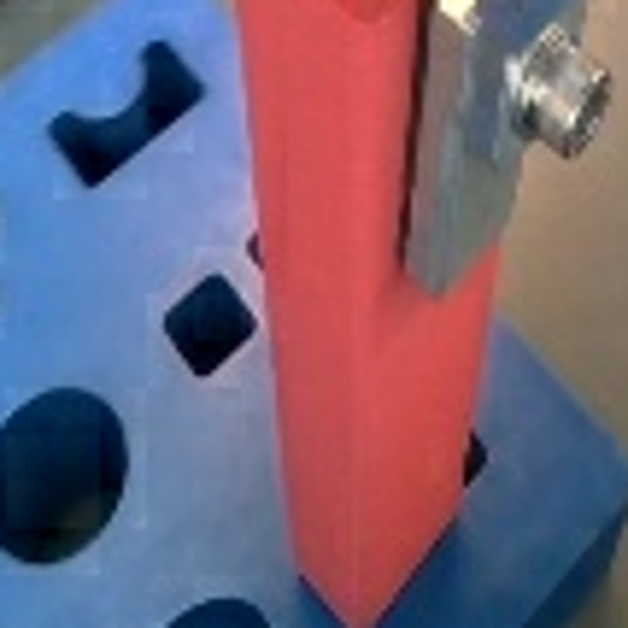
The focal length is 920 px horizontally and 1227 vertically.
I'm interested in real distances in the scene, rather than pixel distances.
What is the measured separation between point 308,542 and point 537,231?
16.6cm

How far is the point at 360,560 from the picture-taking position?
8.19 inches

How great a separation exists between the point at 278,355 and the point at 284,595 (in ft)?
0.256

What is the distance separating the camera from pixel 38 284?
0.294 meters

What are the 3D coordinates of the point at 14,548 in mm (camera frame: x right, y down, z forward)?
(-93, 55, 283)

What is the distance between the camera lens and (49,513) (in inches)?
11.94

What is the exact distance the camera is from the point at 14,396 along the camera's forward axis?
0.907ft

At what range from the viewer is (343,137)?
13.0 centimetres

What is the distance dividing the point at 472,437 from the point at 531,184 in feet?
0.408

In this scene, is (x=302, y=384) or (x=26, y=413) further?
(x=26, y=413)

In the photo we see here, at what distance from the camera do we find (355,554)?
0.677 feet

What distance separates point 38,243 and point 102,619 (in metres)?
0.103

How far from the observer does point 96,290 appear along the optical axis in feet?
0.957

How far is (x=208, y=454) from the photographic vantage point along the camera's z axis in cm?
26.3

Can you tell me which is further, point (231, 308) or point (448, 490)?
point (231, 308)

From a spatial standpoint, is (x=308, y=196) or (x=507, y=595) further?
(x=507, y=595)

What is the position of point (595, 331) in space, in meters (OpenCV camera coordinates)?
(0.101, 0.005, 0.330)

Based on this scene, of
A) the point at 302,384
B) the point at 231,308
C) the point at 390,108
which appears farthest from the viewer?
the point at 231,308

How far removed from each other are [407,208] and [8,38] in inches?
12.93

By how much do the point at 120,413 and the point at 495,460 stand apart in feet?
0.358

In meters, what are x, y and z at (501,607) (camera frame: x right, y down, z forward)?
(0.049, 0.057, 0.237)

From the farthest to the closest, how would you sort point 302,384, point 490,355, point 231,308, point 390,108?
point 231,308 → point 490,355 → point 302,384 → point 390,108

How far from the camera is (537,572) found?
24.0 cm
